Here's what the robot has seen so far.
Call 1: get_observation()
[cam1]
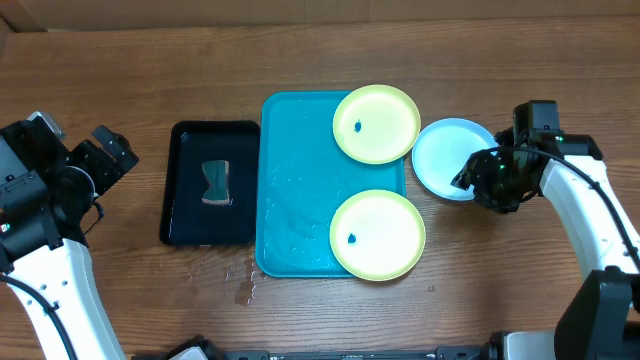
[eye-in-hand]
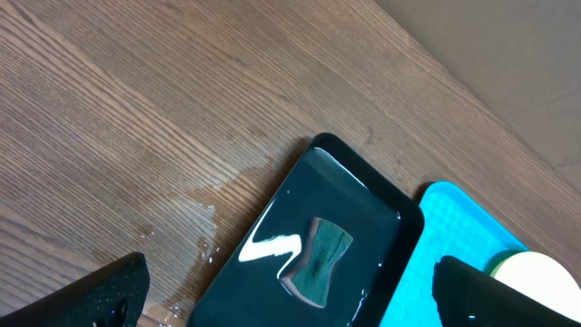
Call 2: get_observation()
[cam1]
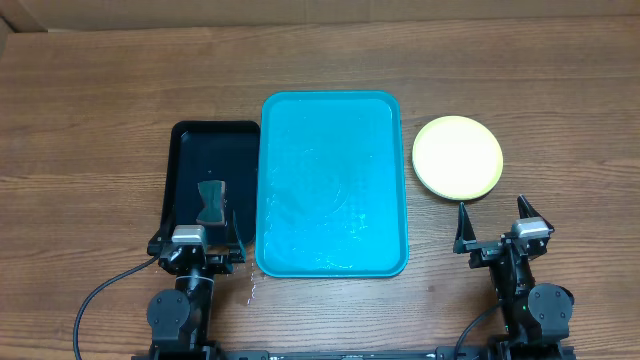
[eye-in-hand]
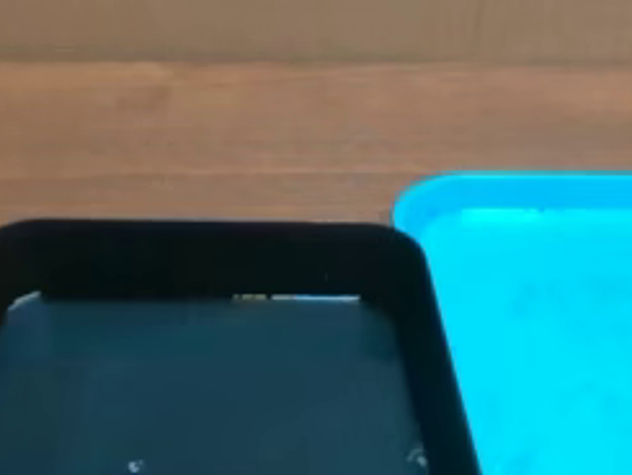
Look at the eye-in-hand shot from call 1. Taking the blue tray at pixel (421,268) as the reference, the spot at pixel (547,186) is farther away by 14 cm.
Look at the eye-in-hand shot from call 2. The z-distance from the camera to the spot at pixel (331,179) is 47 cm.
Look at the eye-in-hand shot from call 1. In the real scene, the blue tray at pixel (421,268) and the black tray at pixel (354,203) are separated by 13 cm, point to point.
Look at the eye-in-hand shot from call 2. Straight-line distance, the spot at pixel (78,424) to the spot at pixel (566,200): 27 cm.
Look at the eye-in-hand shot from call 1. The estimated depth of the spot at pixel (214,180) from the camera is 34 cm.
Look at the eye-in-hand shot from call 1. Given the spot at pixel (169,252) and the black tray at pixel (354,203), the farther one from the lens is the black tray at pixel (354,203).
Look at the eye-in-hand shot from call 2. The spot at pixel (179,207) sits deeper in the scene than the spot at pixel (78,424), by 13 cm.
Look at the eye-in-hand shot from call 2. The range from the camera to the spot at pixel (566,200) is 45 cm.
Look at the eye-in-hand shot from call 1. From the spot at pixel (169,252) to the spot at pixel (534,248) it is 58 cm.
